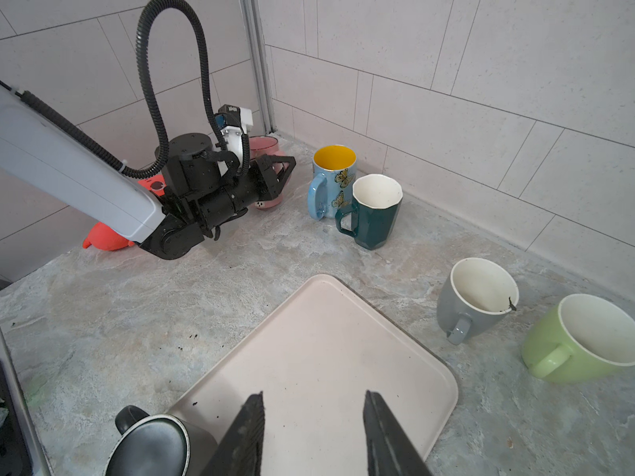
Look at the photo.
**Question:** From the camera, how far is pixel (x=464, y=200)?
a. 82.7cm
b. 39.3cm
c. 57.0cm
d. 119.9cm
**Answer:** c

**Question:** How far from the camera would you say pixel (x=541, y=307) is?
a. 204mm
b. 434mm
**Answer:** b

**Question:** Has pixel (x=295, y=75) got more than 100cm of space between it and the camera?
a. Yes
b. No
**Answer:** b

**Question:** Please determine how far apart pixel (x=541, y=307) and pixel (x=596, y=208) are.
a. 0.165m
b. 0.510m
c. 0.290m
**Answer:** a

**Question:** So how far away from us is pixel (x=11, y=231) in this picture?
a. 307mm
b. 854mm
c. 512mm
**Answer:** c

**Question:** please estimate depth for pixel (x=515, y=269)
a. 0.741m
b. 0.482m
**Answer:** b

